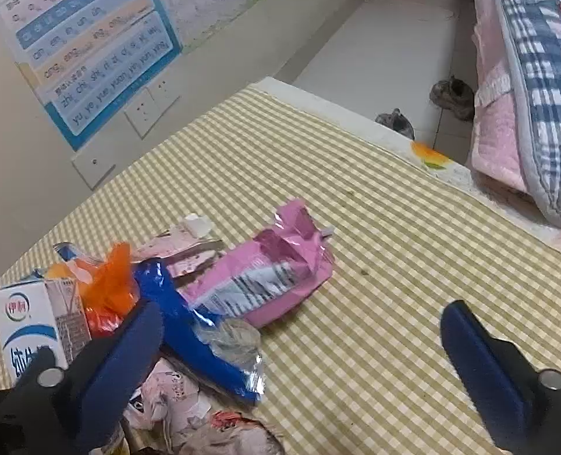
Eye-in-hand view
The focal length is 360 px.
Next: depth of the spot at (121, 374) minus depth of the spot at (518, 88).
-0.215 m.
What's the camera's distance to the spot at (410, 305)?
0.244 m.
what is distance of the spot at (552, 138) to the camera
0.236 m.
